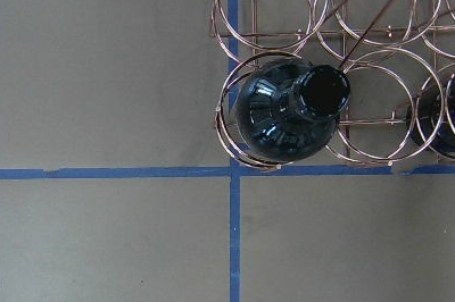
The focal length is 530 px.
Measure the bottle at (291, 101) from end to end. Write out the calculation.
True size ~ 7.0 cm
Edges: (266, 159), (308, 62)
Apparent size = sqrt((308 - 266)**2 + (159 - 62)**2) = 106 px
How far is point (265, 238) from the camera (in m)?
0.52
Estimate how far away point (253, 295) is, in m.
0.53
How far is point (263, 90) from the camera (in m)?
0.34
